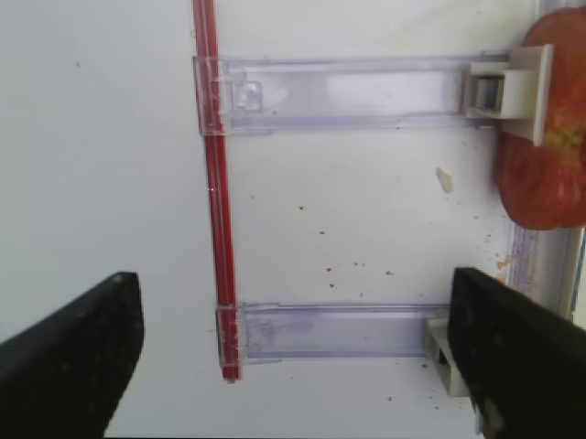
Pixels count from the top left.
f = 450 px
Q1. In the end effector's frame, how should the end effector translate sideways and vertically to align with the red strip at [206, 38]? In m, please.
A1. 0.043 meters to the left / 0.062 meters up

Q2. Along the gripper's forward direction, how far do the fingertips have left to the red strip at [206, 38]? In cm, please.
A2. about 13.5 centimeters

